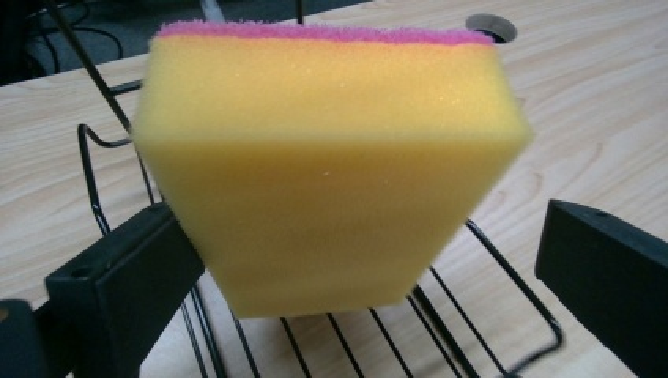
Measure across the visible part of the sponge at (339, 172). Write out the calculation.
Physical span: about 6.6 cm
Opposite edges: (149, 167), (500, 177)
Apparent span = sqrt((500 - 149)^2 + (177 - 167)^2) = 351 px
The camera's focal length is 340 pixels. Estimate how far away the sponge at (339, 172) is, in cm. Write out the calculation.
Depth = focal length * physical span / apparent span = 340 * 6.6 / 351 = 6.4 cm
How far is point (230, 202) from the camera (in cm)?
6.9
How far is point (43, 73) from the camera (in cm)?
120.2
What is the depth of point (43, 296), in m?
0.175
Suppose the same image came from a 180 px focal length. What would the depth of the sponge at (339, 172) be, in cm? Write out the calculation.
Depth = focal length * physical span / apparent span = 180 * 6.6 / 351 = 3.4 cm
